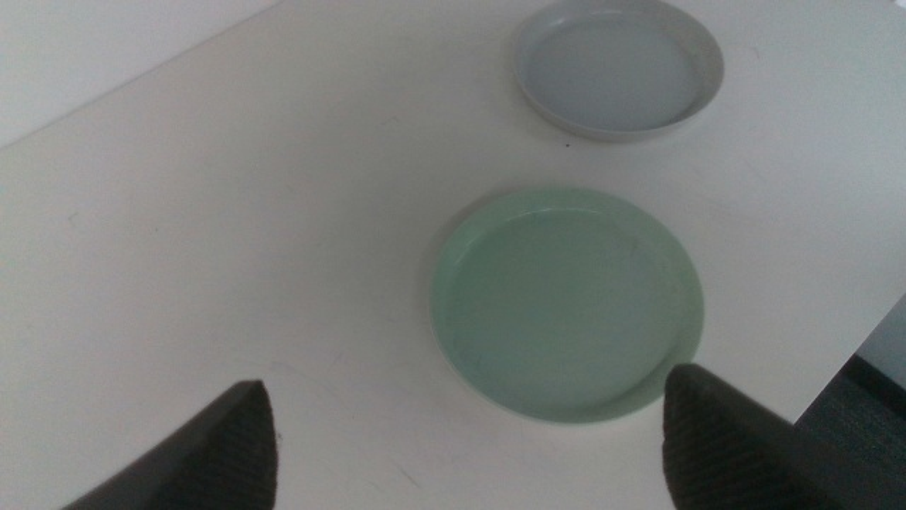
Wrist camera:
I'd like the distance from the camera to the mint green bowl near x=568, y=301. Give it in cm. 47.9 centimeters
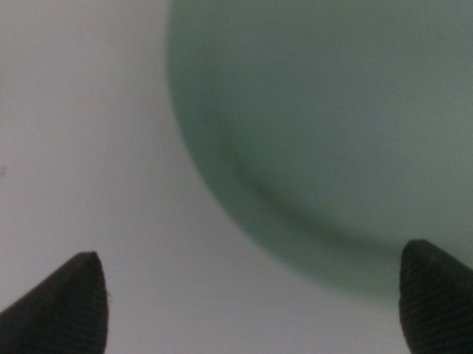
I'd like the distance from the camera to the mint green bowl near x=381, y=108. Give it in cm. 21.2 centimeters
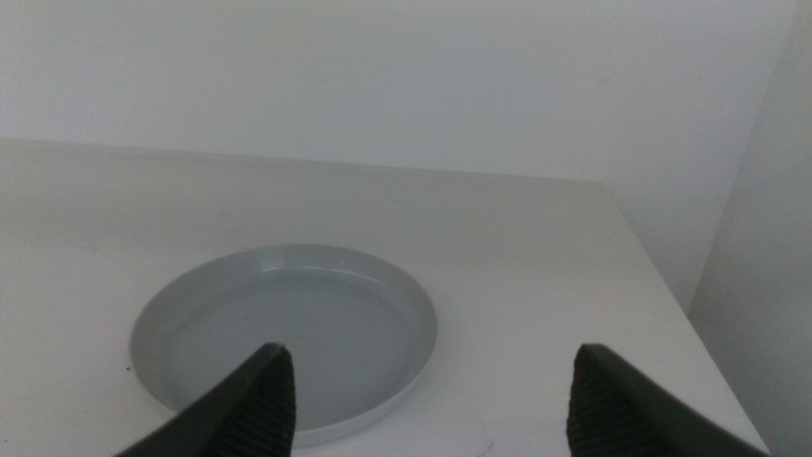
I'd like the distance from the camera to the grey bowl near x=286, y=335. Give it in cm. 38.5 centimeters
